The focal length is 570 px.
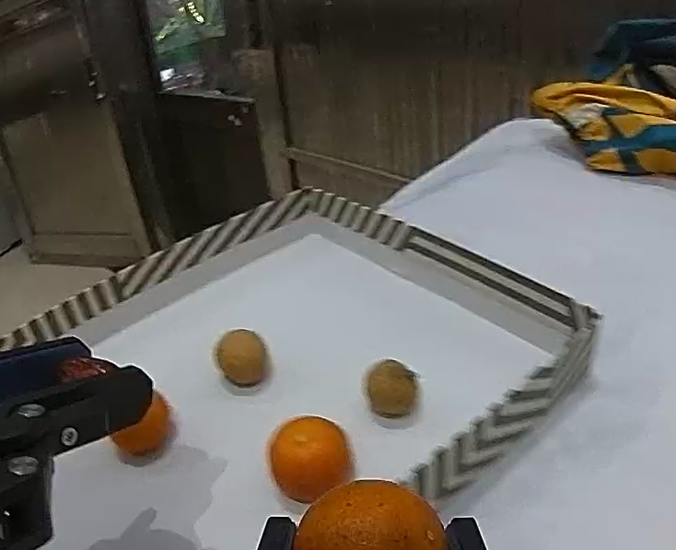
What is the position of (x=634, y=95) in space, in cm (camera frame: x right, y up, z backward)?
(27.0, 18.2, -46.5)

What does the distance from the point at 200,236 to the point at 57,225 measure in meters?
2.159

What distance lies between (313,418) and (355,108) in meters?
0.897

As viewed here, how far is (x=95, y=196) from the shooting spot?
2006 mm

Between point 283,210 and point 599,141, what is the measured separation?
0.300 meters

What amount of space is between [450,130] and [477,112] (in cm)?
6.8

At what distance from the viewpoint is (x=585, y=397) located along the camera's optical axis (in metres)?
0.249

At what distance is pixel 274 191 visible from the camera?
1344 mm

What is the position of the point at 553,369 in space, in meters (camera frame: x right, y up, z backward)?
(0.090, -0.038, -0.224)

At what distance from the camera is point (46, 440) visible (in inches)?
4.86

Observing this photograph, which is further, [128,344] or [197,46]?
[197,46]

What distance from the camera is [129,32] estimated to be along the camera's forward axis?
66.92 inches

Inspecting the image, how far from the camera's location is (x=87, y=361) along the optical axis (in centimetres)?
17.1

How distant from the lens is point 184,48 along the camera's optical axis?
1861 millimetres

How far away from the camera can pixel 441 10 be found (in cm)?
79.5

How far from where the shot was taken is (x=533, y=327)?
27.7 cm

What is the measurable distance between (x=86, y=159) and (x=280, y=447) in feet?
6.581

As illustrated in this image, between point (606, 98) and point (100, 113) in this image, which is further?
point (100, 113)

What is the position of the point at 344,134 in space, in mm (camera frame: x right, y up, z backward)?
(12, 278, -1091)

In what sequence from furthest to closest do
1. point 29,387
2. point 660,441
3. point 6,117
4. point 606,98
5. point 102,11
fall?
point 6,117, point 102,11, point 606,98, point 660,441, point 29,387

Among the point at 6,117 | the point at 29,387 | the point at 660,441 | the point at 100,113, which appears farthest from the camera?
the point at 6,117

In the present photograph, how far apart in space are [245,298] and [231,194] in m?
1.456

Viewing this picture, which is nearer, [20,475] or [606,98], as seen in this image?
[20,475]
